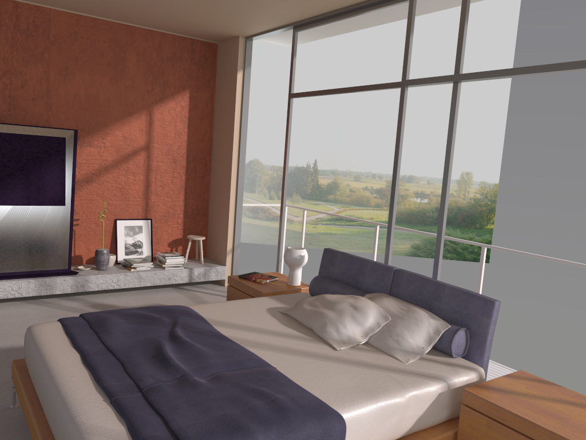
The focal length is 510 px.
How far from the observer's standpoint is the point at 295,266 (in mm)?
4567

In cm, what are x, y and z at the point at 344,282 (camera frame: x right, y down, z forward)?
(42, 51, 416)

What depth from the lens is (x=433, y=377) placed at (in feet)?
9.21

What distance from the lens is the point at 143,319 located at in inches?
131

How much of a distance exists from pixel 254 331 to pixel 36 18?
14.4 feet

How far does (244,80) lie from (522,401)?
16.1 ft

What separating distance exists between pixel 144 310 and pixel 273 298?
1071mm

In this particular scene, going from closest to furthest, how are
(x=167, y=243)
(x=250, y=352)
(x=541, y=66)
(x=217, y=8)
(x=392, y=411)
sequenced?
(x=392, y=411)
(x=250, y=352)
(x=541, y=66)
(x=217, y=8)
(x=167, y=243)

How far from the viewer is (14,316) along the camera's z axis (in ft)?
16.2

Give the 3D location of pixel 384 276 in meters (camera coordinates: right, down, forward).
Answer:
(0.69, 0.43, 3.83)

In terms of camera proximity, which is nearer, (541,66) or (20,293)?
(541,66)

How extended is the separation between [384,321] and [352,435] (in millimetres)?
1016

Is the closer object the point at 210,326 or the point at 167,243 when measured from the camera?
the point at 210,326

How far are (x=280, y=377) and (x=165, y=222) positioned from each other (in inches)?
172

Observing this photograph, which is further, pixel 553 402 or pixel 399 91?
pixel 399 91

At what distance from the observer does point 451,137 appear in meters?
3.88

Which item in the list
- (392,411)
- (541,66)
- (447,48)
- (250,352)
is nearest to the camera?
(392,411)

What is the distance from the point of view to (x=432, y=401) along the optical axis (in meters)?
2.71

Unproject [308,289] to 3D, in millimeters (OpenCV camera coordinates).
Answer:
(132, 581, 4243)

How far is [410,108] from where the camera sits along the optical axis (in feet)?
74.1

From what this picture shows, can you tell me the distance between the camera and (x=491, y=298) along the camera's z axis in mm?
3155

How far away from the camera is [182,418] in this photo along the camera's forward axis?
2125 mm

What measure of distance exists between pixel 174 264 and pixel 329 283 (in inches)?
109
